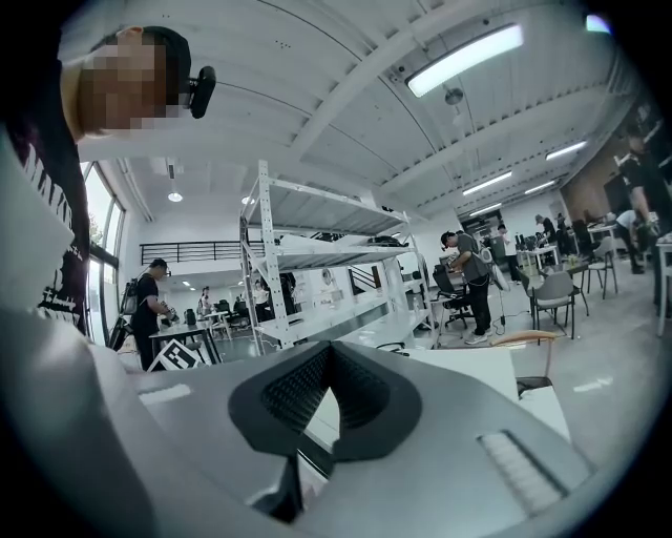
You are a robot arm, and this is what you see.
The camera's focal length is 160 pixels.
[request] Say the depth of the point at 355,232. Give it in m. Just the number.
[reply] 2.170
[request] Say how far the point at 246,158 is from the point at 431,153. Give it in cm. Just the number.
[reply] 278.8
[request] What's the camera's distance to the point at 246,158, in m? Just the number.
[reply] 1.429
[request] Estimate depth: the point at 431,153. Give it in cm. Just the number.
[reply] 212.3
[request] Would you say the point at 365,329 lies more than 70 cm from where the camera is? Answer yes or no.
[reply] yes
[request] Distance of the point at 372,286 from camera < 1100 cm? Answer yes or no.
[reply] yes
